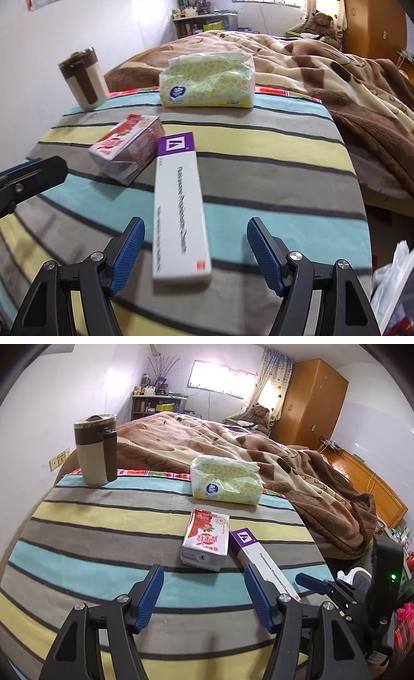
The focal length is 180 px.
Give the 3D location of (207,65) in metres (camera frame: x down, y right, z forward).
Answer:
(-0.150, 0.002, 0.230)

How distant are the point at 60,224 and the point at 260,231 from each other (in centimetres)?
19.6

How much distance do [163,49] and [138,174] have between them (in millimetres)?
716

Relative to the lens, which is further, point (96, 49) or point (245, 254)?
point (96, 49)

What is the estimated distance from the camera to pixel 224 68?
0.224m

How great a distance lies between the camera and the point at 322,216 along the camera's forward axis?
0.124 metres

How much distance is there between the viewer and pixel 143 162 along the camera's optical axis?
17.1 cm

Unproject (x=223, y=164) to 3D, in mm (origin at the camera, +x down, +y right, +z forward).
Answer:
(-4, 16, 172)

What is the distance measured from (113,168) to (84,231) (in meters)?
0.069

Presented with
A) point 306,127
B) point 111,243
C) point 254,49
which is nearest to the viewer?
point 111,243

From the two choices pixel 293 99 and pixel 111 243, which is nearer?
pixel 111 243

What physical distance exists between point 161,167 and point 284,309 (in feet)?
0.437

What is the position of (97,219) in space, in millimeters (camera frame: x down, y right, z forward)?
(48, -102, 140)

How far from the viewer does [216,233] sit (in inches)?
5.00

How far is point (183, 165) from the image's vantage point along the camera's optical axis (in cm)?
14.7

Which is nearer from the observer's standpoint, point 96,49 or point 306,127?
point 306,127

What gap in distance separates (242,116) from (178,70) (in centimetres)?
12.1

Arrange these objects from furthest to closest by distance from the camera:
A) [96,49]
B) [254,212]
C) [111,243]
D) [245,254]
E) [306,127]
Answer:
[96,49]
[306,127]
[254,212]
[245,254]
[111,243]

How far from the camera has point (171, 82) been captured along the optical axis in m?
0.239

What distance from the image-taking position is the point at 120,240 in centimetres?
8.5

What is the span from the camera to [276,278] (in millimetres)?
66

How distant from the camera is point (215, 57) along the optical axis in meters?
0.226

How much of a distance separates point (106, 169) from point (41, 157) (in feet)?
0.738
